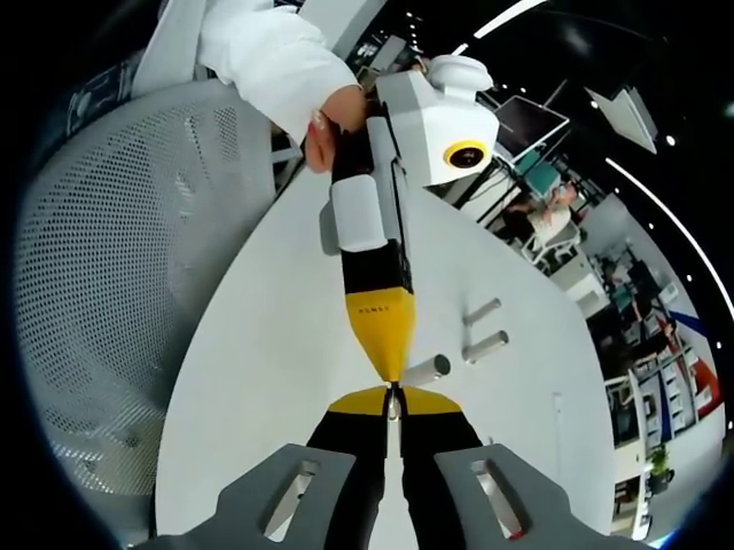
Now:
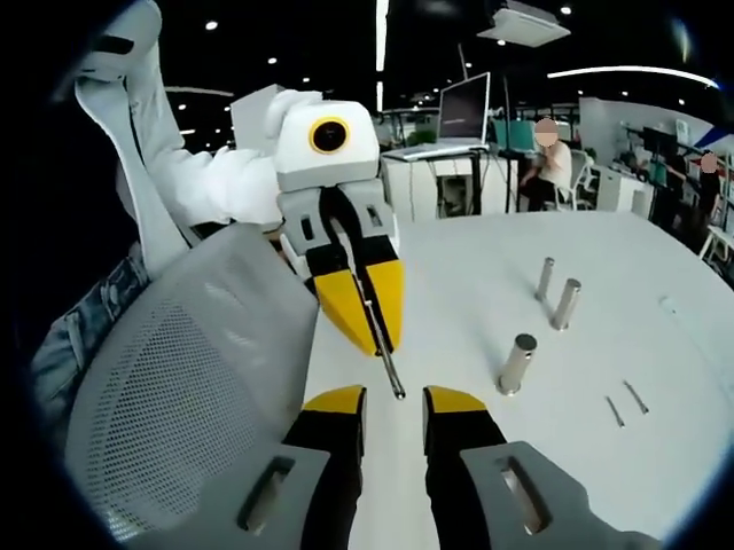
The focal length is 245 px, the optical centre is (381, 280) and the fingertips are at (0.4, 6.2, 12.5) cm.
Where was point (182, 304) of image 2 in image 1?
[149, 139]
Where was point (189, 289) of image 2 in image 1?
[167, 123]
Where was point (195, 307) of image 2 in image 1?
[160, 146]
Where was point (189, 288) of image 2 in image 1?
[168, 122]
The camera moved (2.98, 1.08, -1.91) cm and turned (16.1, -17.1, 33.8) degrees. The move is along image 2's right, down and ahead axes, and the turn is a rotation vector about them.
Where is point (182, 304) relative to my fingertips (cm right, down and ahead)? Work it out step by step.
Same point in image 1: (149, 139)
Lens distortion: too large to triangulate
Depth ≈ 17.9 cm
Right of the camera ≈ -19.3 cm
Down from the camera ≈ 2.3 cm
From the fingertips = (right, down, depth) - fingertips = (-19.3, 2.3, 17.9) - (0.4, 6.2, 12.5) = (-19.7, -3.9, 5.4) cm
Is that point where the fingertips would close? no
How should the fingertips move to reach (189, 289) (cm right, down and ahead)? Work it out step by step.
Same point in image 1: (167, 123)
Lens distortion: too large to triangulate
Depth ≈ 19.1 cm
Right of the camera ≈ -19.3 cm
Down from the camera ≈ 0.8 cm
From the fingertips = (right, down, depth) - fingertips = (-19.3, 0.8, 19.1) - (0.4, 6.2, 12.5) = (-19.7, -5.4, 6.6) cm
Is that point where the fingertips would close? no
